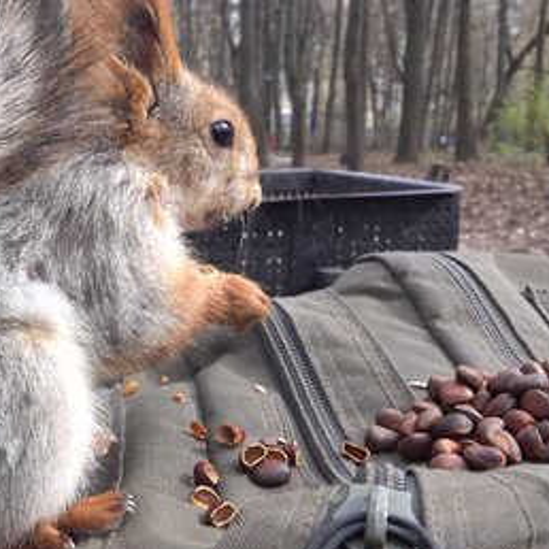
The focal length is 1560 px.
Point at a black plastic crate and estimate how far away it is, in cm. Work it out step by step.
Location: (330, 226)
Edges: (196, 250), (460, 203)
Apparent span = sqrt((460 - 196)^2 + (250 - 203)^2) = 268 px
Physical span ≈ 18.0 cm
Depth = focal length * physical span / apparent span = 1560 * 18.0 / 268 = 104.8 cm
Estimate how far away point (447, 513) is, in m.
0.55
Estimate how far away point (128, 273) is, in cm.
73.0
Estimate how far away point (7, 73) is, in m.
0.65
